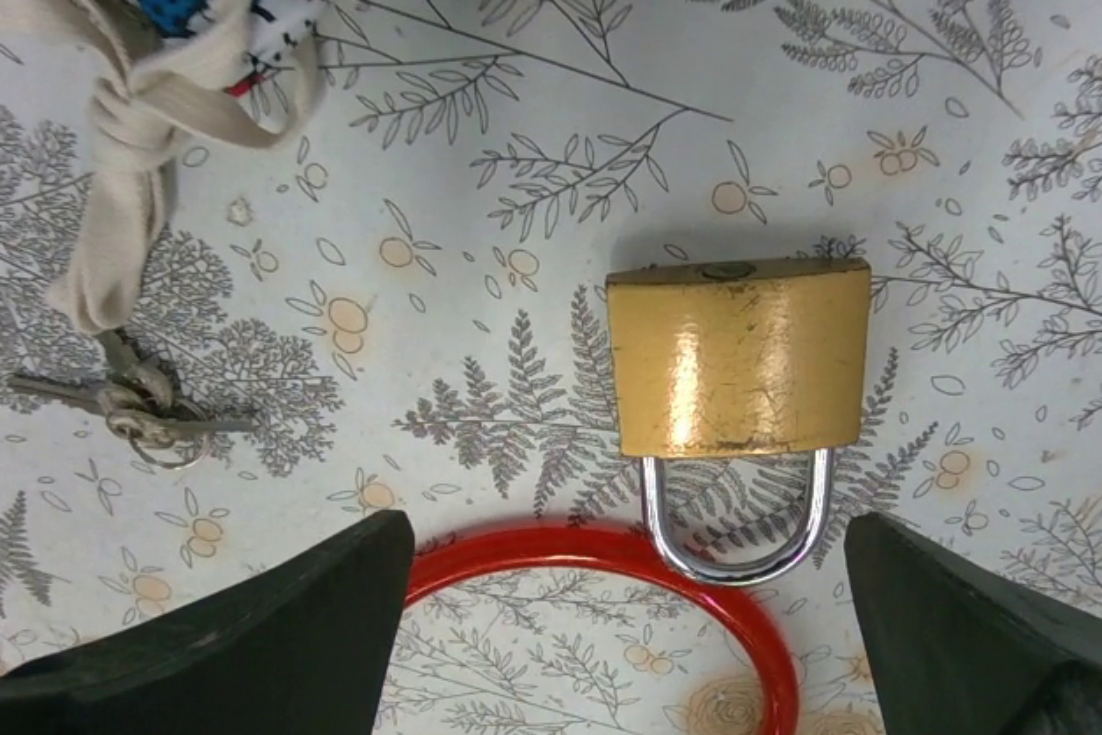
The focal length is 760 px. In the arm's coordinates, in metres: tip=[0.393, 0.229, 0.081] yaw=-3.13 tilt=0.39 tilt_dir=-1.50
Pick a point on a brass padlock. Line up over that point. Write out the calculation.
Brass padlock: pixel (742, 333)
Going straight down, the gripper lands at: (635, 397)
Gap right in the picture ≈ 0.026 m
Gap up in the picture ≈ 0.019 m
Picture right, in the arm's axes = (cos(yaw), sin(yaw)) = (cos(-3.13), sin(-3.13)) = (-1.000, -0.012)
Picture up, in the arm's axes = (-sin(yaw), cos(yaw)) = (0.012, -1.000)
Move = gap right × picture right + gap up × picture up = 0.026 × (-1.000, -0.012) + 0.019 × (0.012, -1.000) = (-0.026, -0.019) m
Target = tip + move = (0.393, 0.229) + (-0.026, -0.019) = (0.367, 0.210) m
Distance to move = √((-0.026)² + (-0.019)²) = 0.032 m
Lined up before moving (within 0.02 m)? 0.032 ≥ 0.02, so no
